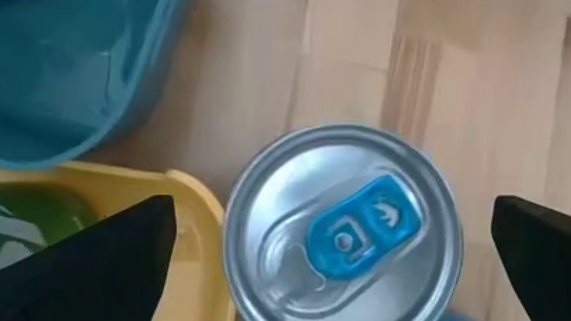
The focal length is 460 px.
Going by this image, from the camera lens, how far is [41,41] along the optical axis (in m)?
0.236

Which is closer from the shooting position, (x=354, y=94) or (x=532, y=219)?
(x=532, y=219)

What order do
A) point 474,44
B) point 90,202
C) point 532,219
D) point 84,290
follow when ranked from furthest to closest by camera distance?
point 474,44 > point 90,202 > point 532,219 > point 84,290

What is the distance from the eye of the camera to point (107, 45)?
237 mm

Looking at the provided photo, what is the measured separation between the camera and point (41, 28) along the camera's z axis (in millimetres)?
236

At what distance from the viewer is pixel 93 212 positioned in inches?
8.81

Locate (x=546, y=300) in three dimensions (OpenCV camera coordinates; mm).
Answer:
(51, 28, 88)

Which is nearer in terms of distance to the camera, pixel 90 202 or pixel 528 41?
pixel 90 202

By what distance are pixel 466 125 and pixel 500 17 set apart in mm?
66

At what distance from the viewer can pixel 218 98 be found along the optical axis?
0.789 ft

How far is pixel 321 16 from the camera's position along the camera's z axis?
24.5 cm

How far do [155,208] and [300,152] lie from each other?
35 mm

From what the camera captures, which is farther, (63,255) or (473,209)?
(473,209)

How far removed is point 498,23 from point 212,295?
0.213 meters

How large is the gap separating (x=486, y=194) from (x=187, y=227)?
0.519 feet

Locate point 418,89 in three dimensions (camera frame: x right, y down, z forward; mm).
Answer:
(73, -39, 244)

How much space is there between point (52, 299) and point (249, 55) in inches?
7.66

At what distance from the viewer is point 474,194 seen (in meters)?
0.241

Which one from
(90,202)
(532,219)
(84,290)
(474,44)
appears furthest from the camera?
(474,44)

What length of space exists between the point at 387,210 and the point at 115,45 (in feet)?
0.609

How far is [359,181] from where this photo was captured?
0.110 m

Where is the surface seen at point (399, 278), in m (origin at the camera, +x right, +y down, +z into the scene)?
(0.028, 0.028, 0.111)

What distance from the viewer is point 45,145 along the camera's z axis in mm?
224
